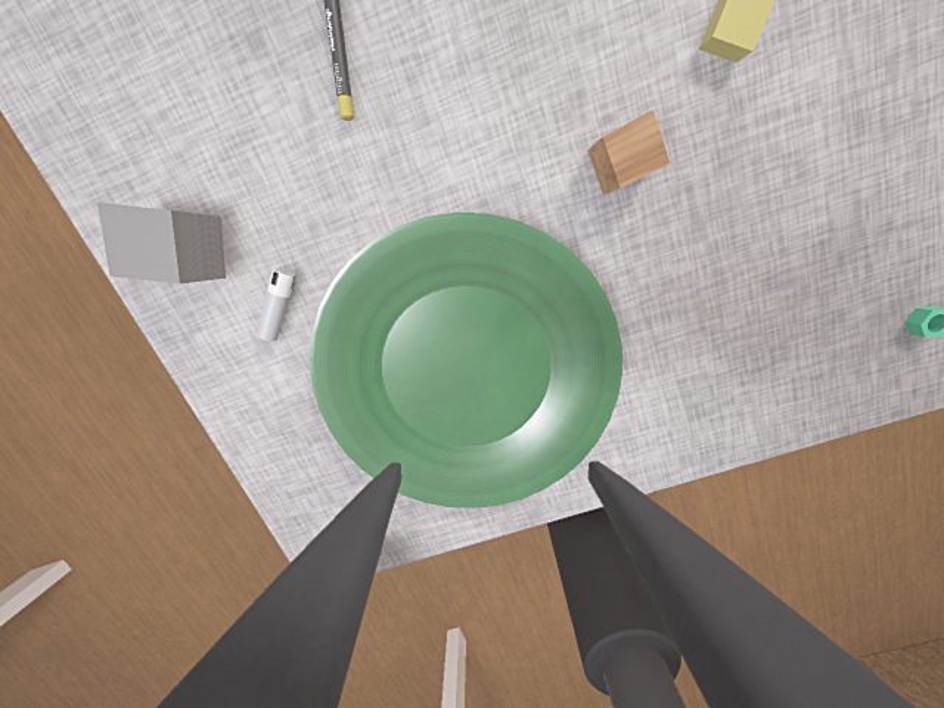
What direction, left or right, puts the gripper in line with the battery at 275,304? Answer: left
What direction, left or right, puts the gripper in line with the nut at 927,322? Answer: right
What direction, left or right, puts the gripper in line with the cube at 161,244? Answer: left
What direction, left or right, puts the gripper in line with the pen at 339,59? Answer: left
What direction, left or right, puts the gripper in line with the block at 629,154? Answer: right
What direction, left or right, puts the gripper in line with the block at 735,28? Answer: right
